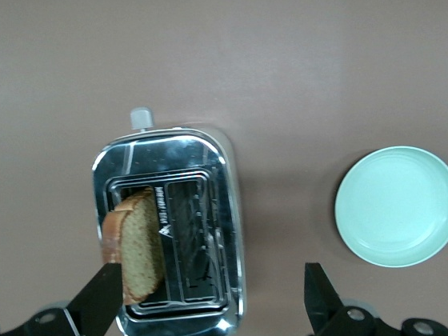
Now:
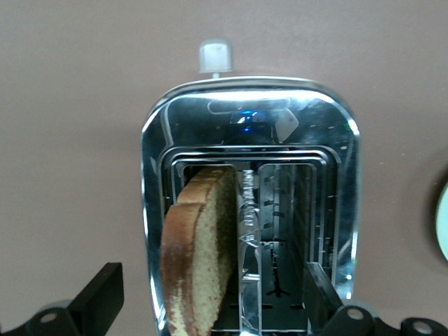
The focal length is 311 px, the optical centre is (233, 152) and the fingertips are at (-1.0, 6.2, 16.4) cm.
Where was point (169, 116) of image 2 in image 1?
[107, 159]
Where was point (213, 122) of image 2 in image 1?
[133, 160]
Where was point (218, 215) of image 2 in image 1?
[149, 221]
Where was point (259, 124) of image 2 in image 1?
[160, 158]
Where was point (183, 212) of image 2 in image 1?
[115, 214]
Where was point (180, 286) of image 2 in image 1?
[113, 258]
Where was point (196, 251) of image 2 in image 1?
[124, 238]
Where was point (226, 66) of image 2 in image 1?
[149, 124]
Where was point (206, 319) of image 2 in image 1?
[138, 286]
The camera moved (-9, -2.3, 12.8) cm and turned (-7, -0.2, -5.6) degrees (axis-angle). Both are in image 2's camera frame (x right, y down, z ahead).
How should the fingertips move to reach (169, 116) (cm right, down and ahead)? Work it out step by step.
Same point in image 1: (107, 159)
Lens distortion: small
With the camera's turn undone = (107, 159) rotated by (7, 0.2, 5.6) degrees = (109, 109)
Parallax in x = 109 - 169 = -60 px
Pixels from centre = 109 - 233 = -124 px
Depth = (focal length * move right - pixels from centre * move ahead) / parallax = (311 * (-9) - (-124) * 12.8) / (-60) = (-2799 - (-1587.2)) / (-60) = -1211.8 / (-60) = 20.2 cm
Right of the camera = (x - centre x) * depth / focal length = (169 - 233) * 20.2 / 311 = -4.2 cm
Down from the camera = (y - centre y) * depth / focal length = (116 - 152) * 20.2 / 311 = -2.3 cm
From the fingertips = (right, down, depth) - fingertips = (-4.2, -2.3, 20.2) - (-1.0, 6.2, 16.4) = (-3.2, -8.5, 3.8) cm
If I closed now, would that point be between the fingertips? no
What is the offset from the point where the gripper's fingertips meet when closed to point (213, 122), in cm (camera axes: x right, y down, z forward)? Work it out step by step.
Same point in image 1: (133, 160)
Lens distortion: small
With the camera's turn undone = (133, 160) rotated by (7, 0.2, 5.6) degrees = (135, 112)
Parallax in x = 135 - 213 = -78 px
Pixels from centre = 135 - 233 = -98 px
Depth = (focal length * move right - pixels from centre * move ahead) / parallax = (311 * (-9) - (-98) * 12.8) / (-78) = (-2799 - (-1254.4)) / (-78) = -1544.6 / (-78) = 19.8 cm
Right of the camera = (x - centre x) * depth / focal length = (213 - 233) * 19.8 / 311 = -1.3 cm
Down from the camera = (y - centre y) * depth / focal length = (122 - 152) * 19.8 / 311 = -1.9 cm
From the fingertips = (right, down, depth) - fingertips = (-1.3, -1.9, 19.8) - (-1.0, 6.2, 16.4) = (-0.3, -8.1, 3.4) cm
If I closed now, would that point be between the fingertips? no
